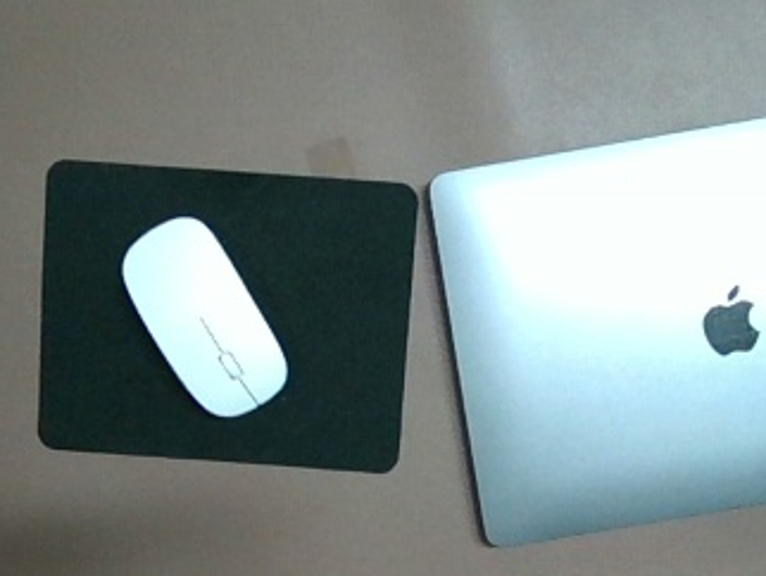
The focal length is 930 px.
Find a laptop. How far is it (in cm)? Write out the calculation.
Pixel: (743, 312)
Edge pixels: (699, 131), (762, 500)
Apparent size = √((762 - 699)² + (500 - 131)²) = 374 px
Actual size ≈ 20.7 cm
Depth = focal length · actual size / apparent size = 930 · 20.7 / 374 = 51.5 cm
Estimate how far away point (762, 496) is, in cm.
52.1
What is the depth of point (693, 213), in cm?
50.3
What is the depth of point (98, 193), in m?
0.511
